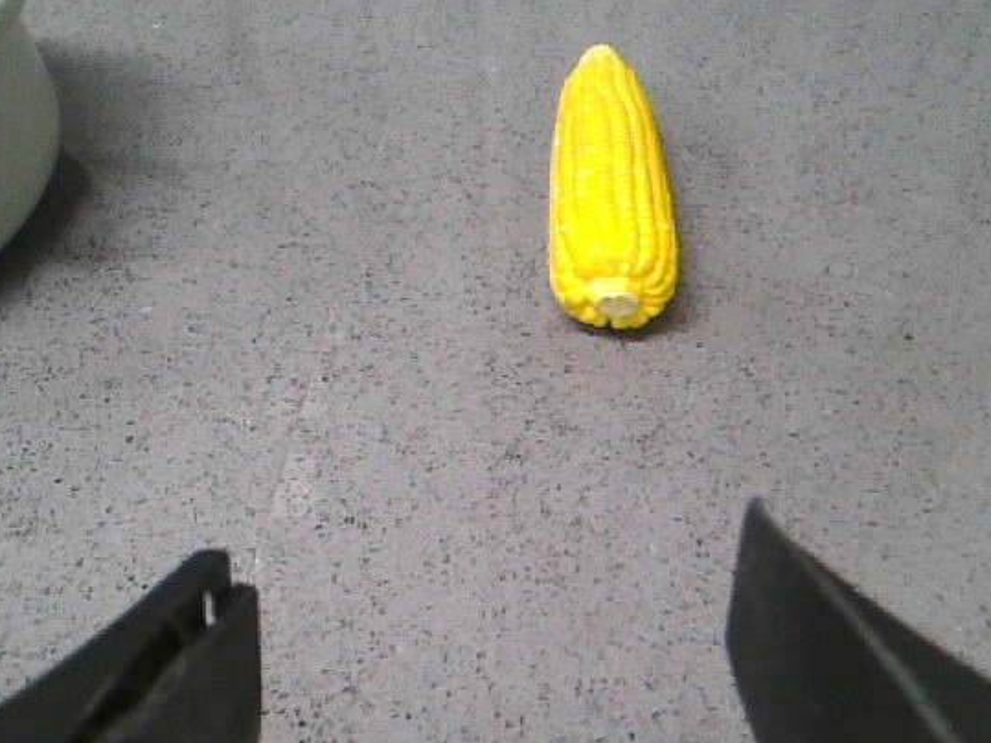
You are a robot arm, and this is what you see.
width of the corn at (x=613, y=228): 0.049 metres
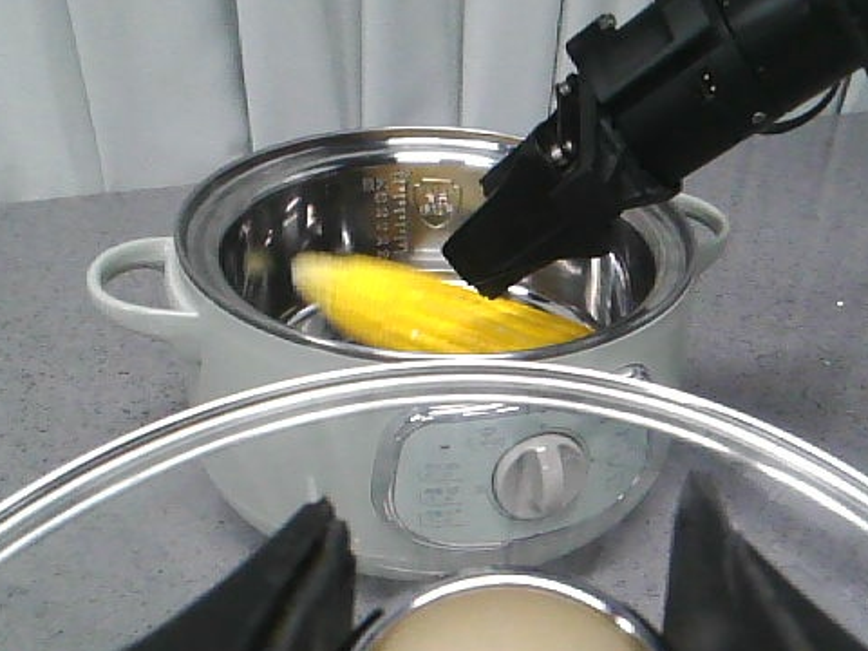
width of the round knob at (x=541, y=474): 0.039 metres
